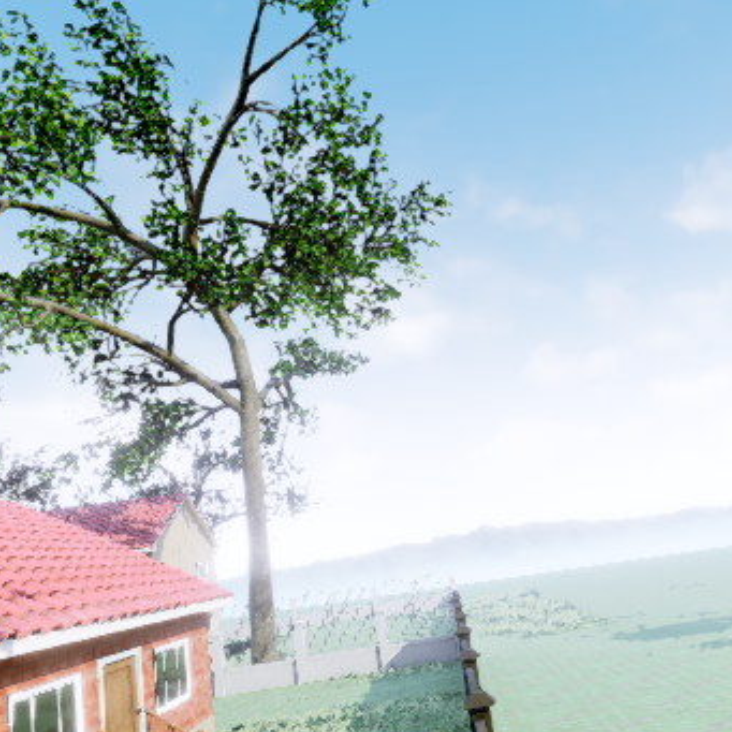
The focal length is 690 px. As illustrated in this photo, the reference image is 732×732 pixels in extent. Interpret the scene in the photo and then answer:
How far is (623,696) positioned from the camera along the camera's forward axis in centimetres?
1514

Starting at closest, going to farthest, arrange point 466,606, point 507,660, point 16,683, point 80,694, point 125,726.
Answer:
point 16,683 < point 80,694 < point 125,726 < point 507,660 < point 466,606

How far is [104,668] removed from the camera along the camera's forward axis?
13.4 meters

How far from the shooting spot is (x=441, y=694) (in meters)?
18.8

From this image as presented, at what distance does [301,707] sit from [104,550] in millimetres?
7962

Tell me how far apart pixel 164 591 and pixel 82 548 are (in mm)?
2695

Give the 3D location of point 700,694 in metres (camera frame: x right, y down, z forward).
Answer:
(7.76, 7.64, 14.05)

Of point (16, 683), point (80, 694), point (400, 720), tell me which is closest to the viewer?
point (16, 683)

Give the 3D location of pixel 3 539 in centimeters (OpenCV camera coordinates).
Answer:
(-706, 365, 1511)

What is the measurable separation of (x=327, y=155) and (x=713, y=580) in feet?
116

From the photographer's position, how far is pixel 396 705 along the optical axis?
18.6m

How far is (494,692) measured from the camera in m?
18.2

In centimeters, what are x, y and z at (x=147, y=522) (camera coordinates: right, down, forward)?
(-1163, 902, 4024)

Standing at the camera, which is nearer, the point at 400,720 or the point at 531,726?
the point at 531,726

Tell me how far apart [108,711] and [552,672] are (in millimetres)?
12431

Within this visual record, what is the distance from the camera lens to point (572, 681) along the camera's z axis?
17.8 m

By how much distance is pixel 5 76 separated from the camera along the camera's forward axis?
2894 cm

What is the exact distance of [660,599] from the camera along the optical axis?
35.6m

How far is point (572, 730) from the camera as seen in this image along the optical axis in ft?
43.2

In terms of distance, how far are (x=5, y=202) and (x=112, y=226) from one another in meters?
4.94

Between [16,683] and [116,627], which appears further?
[116,627]

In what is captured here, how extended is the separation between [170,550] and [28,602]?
98.9ft
